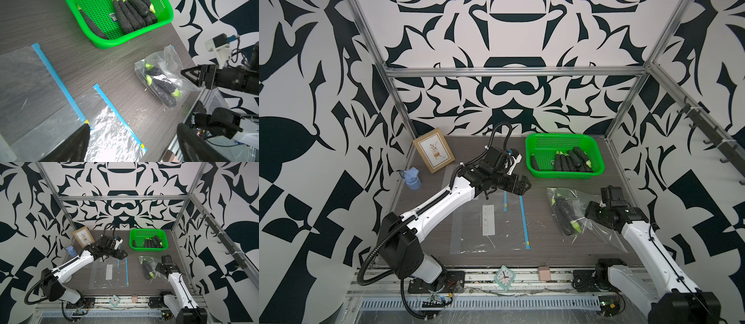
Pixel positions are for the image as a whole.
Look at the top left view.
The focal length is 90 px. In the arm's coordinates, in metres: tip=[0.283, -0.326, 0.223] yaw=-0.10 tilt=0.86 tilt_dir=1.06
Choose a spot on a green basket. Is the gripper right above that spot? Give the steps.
Green basket: pixel (126, 40)
Going straight down, the gripper lands at: (103, 115)
Error right in the picture ≈ 0.030 m
Error up in the picture ≈ 0.188 m
Picture right, in the arm's axes = (cos(yaw), sin(yaw)) = (cos(-0.10), sin(-0.10)) = (0.995, -0.100)
Picture up, in the arm's axes = (-sin(yaw), cos(yaw)) = (0.100, 0.995)
Move = error right × picture right + error up × picture up = 0.030 × (0.995, -0.100) + 0.188 × (0.100, 0.995) = (0.049, 0.184) m
Target = tip + move = (0.283, -0.326) + (0.049, 0.184) = (0.332, -0.142) m
Length of the move = √(0.049² + 0.184²) = 0.190 m
Lined up (within 0.02 m)? 0.190 ≥ 0.02, so no
